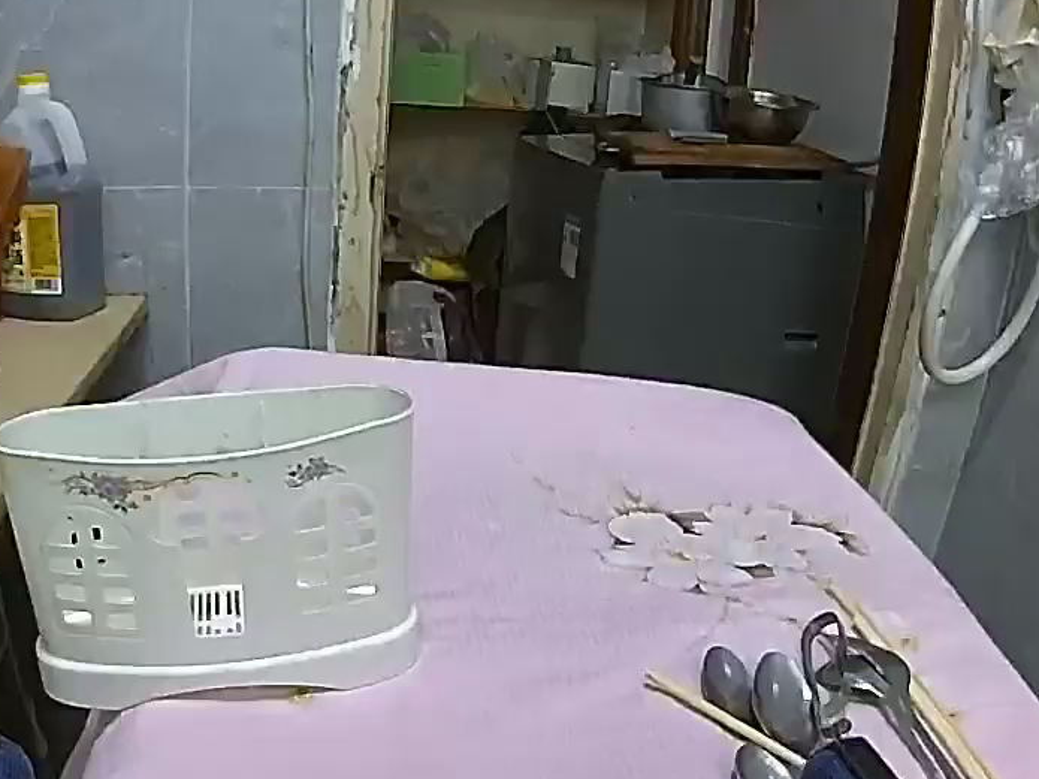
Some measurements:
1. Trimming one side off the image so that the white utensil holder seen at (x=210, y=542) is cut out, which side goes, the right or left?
left
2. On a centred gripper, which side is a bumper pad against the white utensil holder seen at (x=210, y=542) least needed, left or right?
right
